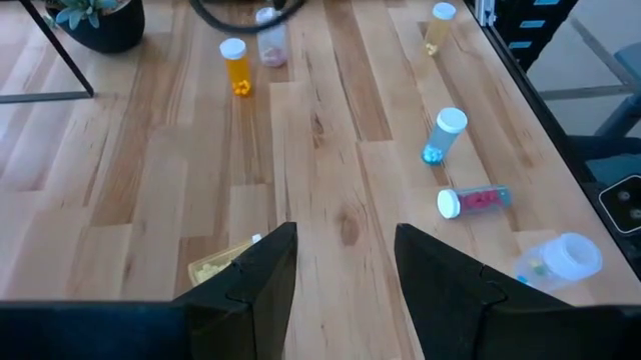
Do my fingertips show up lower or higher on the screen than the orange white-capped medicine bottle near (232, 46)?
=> Lower.
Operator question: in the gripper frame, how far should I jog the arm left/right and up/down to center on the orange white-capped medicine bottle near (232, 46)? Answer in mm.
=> Left 107 millimeters; up 75 millimeters.
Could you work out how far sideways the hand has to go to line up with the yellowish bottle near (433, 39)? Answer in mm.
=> Right 138 millimeters.
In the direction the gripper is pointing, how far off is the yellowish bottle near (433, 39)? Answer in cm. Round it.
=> 38 centimeters.
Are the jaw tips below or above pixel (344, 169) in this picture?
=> Below.
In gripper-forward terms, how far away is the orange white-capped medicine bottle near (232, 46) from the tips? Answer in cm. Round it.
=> 28 centimeters.
